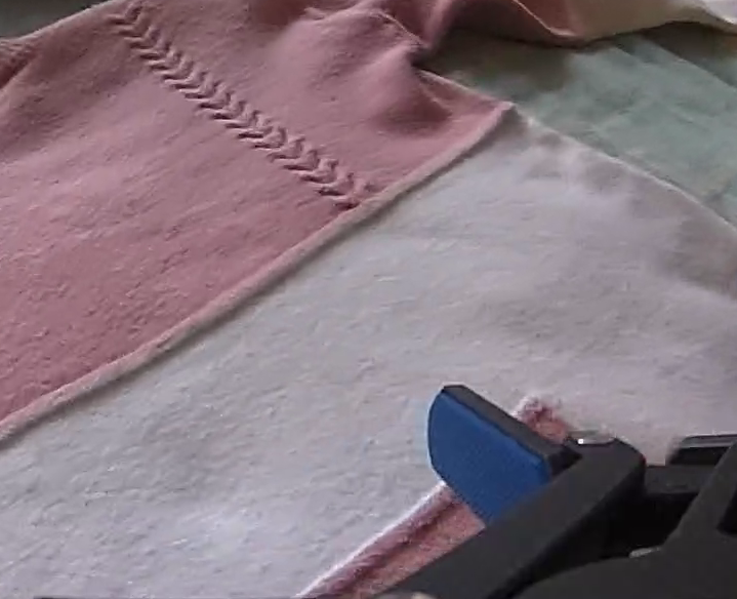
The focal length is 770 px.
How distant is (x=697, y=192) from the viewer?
13.88 inches

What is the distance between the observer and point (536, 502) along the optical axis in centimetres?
8.9

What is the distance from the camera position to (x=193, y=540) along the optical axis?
0.195 meters

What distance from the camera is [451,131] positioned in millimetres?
351

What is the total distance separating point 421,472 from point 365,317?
2.51 inches

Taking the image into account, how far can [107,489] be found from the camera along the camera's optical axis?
0.202 m

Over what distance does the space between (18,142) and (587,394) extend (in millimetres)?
263

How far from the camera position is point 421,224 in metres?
0.302

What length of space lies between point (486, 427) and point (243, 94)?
0.887ft

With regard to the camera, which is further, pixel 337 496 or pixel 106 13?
pixel 106 13

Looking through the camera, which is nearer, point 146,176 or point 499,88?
point 146,176

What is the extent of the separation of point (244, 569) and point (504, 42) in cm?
35.5

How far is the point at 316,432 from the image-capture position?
0.745 feet

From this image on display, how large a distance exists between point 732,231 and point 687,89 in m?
0.163

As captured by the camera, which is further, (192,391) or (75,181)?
(75,181)

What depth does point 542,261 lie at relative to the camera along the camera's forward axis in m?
0.292

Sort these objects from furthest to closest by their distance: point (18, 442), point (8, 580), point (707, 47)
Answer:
point (707, 47), point (18, 442), point (8, 580)

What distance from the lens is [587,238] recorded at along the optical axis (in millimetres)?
303

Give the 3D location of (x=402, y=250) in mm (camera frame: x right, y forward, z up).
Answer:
(13, 290, 18)

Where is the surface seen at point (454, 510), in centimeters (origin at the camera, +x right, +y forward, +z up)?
(2.6, 21.2, -6.0)

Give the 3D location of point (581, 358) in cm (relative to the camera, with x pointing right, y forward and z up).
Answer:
(7.5, 25.9, -2.1)

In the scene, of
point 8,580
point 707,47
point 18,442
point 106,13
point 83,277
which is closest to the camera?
point 8,580

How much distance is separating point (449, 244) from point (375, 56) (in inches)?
5.47
